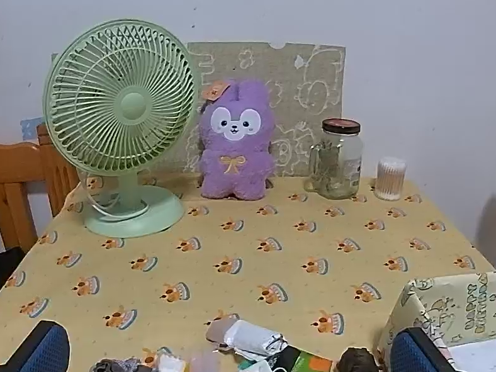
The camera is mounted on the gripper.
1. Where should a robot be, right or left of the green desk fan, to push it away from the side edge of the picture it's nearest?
left
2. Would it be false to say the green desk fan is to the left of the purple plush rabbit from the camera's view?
no
